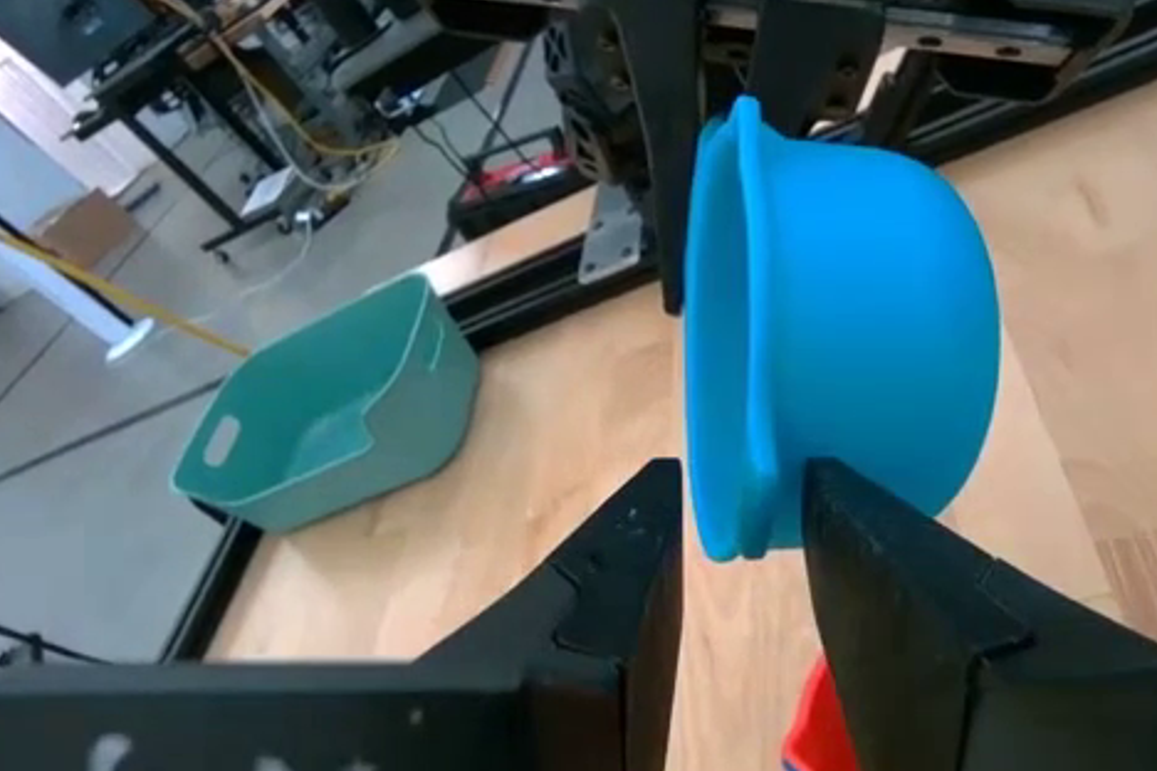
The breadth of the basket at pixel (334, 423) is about 0.218 meters.
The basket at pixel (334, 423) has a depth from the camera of 0.644 meters.
